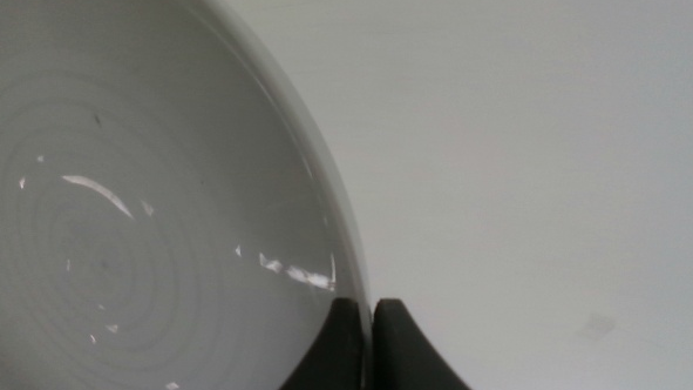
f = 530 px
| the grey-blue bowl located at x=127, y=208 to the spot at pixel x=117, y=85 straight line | 33 mm. |
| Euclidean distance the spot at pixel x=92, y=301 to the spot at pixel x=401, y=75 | 171 mm. |
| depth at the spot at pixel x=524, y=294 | 266 mm. |
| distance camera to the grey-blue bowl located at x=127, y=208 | 145 mm. |
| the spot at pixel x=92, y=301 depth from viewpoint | 157 mm. |
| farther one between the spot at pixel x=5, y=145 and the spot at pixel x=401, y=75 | The spot at pixel x=401, y=75. |
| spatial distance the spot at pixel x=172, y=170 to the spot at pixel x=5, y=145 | 51 mm. |
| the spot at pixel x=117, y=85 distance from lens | 136 mm. |
